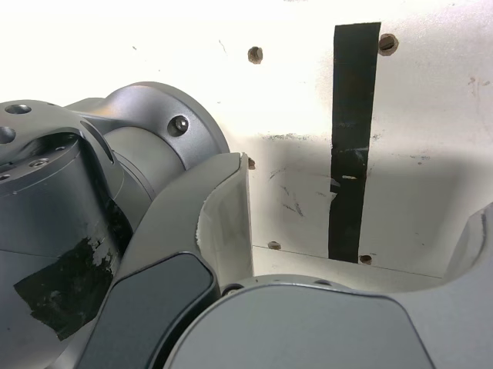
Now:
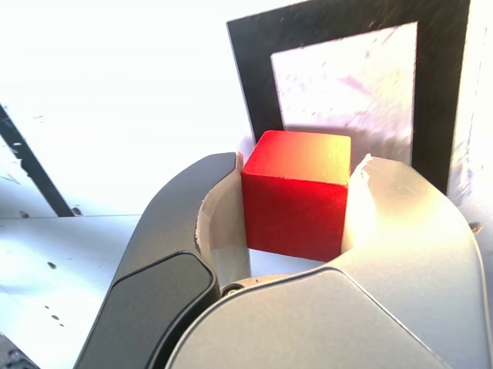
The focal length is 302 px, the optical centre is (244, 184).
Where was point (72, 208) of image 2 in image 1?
[361, 255]
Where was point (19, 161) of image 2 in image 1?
[331, 194]
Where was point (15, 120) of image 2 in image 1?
[375, 153]
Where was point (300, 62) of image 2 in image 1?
out of view
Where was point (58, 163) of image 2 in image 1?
[394, 209]
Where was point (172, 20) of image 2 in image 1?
out of view
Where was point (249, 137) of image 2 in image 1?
out of view
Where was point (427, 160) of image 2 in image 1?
out of view
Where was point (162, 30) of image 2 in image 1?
out of view
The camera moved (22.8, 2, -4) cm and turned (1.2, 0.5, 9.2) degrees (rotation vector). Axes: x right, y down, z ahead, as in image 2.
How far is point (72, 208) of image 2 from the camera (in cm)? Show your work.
Same point in image 1: (361, 255)
Lens distortion: small
Without the rotation = (361, 255) rotated by (-1.2, -0.5, -9.2) degrees = (369, 242)
Disparity in x = 369 − 72 = 297 px
Pixels from centre = 369 − 244 = 125 px
Depth = (focal length × move right − pixels from centre × move ahead) ÷ disparity = (302 × 22.8 − 125 × (-4)) ÷ 297 = (6885.6 − (-500)) ÷ 297 = 7385.6 ÷ 297 = 24.9 cm
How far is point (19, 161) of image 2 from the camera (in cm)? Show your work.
Same point in image 1: (331, 194)
Lens distortion: small
Without the rotation = (331, 194) rotated by (-1.2, -0.5, -9.2) degrees = (329, 186)
Disparity in x = 329 − 19 = 310 px
Pixels from centre = 329 − 244 = 85 px
Depth = (focal length × move right − pixels from centre × move ahead) ÷ disparity = (302 × 22.8 − 85 × (-4)) ÷ 310 = (6885.6 − (-340)) ÷ 310 = 7225.6 ÷ 310 = 23.3 cm
